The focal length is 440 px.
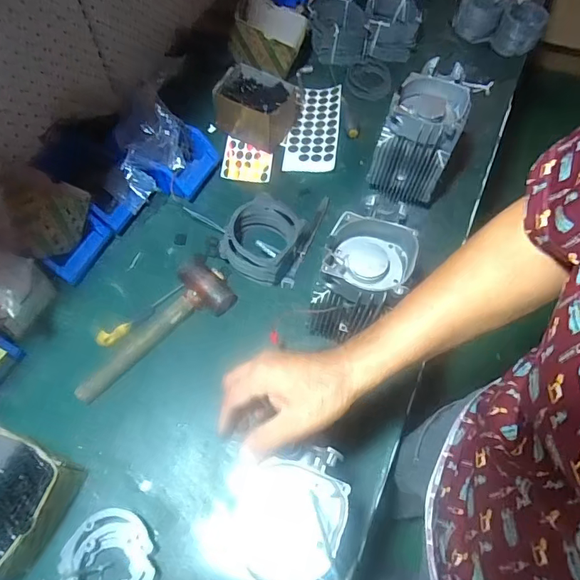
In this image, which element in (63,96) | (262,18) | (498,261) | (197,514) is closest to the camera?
(498,261)

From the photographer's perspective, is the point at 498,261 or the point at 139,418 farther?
the point at 139,418

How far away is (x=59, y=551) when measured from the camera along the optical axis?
0.580 m

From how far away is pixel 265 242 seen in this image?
769 millimetres

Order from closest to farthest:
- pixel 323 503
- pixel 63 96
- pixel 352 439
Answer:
1. pixel 323 503
2. pixel 352 439
3. pixel 63 96

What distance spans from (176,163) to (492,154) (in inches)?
26.47

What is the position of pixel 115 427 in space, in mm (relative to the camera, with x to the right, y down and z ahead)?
(-258, 204, 655)

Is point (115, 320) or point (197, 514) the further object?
point (115, 320)

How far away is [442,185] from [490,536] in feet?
2.392

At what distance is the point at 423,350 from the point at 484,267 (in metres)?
0.089

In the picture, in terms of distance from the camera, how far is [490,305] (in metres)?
0.379

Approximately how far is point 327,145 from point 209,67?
42.5 centimetres

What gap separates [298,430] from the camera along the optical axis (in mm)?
384

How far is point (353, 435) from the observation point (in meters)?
0.700

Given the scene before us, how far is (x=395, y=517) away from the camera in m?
1.060

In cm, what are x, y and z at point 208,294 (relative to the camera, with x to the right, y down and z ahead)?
(-13.2, 0.7, 71.6)

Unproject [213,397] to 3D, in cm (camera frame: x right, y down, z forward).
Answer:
(-12.0, 16.8, 69.2)

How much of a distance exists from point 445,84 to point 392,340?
21.70 inches

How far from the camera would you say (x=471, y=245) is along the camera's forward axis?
1.289 ft

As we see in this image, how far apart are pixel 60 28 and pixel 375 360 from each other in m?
0.734

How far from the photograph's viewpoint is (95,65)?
813mm

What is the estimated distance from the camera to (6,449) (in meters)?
0.617
